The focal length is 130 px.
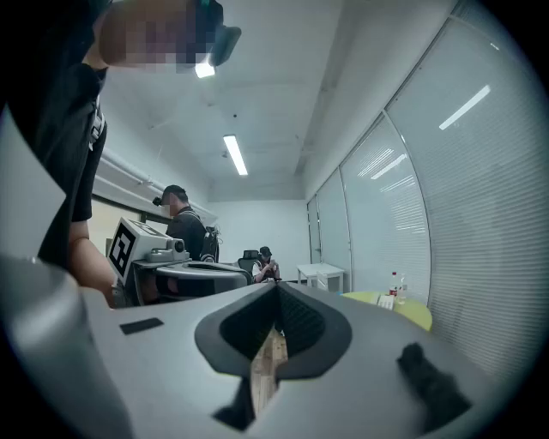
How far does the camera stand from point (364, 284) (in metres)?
1.334

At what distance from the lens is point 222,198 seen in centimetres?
386.5

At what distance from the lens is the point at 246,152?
298.4 cm

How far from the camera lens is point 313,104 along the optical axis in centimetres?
173.6

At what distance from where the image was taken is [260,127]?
229.0 cm

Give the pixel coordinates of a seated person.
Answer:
(264, 262)

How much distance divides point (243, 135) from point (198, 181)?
183.8 cm

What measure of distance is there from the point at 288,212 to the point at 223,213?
1991 mm

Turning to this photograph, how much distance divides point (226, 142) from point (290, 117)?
130.0 centimetres

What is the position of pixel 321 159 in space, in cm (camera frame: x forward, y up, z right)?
(254.9, 126.2, 96.6)

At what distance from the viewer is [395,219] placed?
93.8 cm

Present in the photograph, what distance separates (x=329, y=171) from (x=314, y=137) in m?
1.119

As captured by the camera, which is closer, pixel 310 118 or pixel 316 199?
pixel 310 118

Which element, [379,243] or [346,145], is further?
[346,145]

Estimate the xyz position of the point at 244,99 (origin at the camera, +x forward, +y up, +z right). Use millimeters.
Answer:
(1662, 1970, -517)

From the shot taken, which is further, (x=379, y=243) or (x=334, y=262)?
(x=334, y=262)

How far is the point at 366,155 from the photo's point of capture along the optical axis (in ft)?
4.080

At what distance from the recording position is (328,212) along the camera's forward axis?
242.6 centimetres
